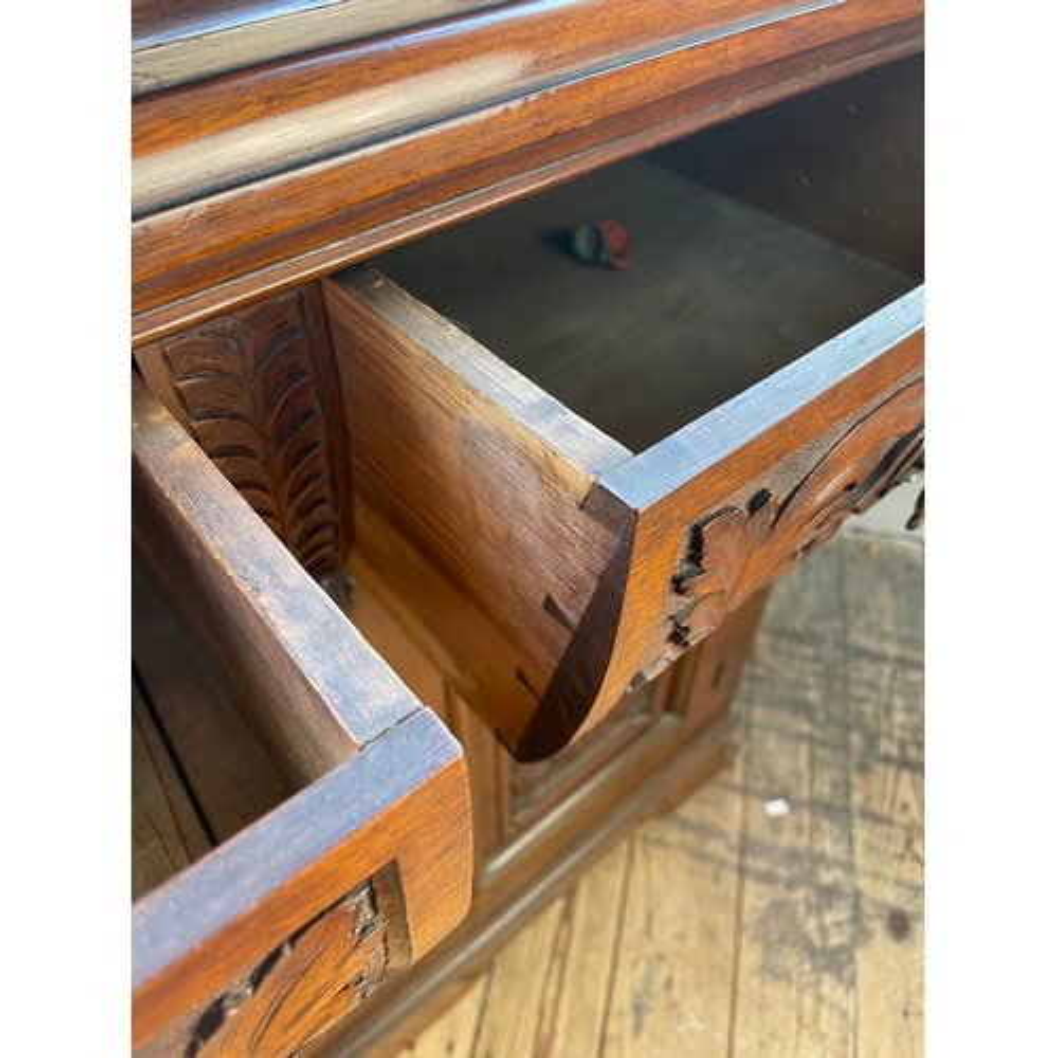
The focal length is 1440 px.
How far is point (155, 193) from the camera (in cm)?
53.3
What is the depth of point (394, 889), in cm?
50.3
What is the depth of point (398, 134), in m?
0.578
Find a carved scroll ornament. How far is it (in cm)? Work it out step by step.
Pixel: (783, 523)
Edge pixels: (644, 667), (923, 407)
Span in pixels = sqrt((923 - 644)^2 + (667 - 407)^2) = 381 px
True span ≈ 17.1 cm
Depth = focal length * true span / span in pixels = 1440 * 17.1 / 381 = 64.6 cm
